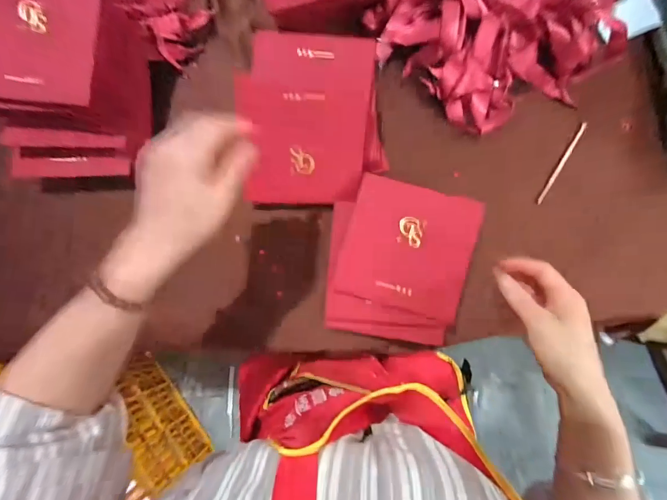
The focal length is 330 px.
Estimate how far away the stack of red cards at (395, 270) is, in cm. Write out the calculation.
Endpoints: (415, 185), (377, 337)
Actual span ≈ 18.4 cm
Span in the image = √((415 − 377)² + (337 − 185)²) = 157 px
Depth = focal length × actual span / span in the image = 330 × 18.4 / 157 = 38.7 cm
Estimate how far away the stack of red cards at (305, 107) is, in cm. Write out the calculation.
Endpoints: (305, 33), (305, 204)
Actual span ≈ 19.8 cm
Span in the image = 204 − 33 = 171 px
Depth = focal length × actual span / span in the image = 330 × 19.8 / 171 = 38.2 cm
